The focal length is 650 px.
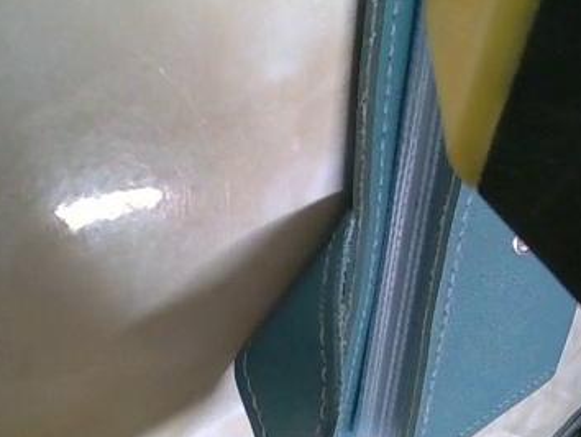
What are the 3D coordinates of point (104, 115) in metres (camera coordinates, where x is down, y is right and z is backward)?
(-0.011, -0.021, -0.073)

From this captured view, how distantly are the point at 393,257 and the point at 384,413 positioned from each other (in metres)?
0.03

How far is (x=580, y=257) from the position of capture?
2.42 inches

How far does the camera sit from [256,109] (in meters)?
0.09

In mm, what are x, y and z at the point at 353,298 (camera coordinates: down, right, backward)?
(14, 11, -110)

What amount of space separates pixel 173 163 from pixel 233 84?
13 mm

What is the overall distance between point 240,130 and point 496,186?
0.04 metres

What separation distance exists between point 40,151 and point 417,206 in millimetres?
60

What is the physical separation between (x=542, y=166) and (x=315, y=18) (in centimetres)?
4.2

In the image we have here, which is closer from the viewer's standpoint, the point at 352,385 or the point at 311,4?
the point at 311,4

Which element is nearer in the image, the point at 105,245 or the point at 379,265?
the point at 105,245

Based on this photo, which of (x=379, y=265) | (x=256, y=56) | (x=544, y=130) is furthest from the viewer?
(x=379, y=265)

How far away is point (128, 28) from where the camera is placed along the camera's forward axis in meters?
0.07

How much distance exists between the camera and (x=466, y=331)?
121 millimetres

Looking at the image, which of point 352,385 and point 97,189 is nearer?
point 97,189

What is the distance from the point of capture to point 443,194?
0.342 feet

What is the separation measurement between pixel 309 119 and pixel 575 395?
27.5 centimetres

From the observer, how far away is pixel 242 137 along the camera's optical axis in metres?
0.09

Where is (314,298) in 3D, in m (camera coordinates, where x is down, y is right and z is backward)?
(0.013, 0.004, -0.107)

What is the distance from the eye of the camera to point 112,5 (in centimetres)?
6.9

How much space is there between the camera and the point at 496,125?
0.07m

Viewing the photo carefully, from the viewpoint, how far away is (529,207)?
0.07m

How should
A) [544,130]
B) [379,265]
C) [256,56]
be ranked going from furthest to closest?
1. [379,265]
2. [256,56]
3. [544,130]
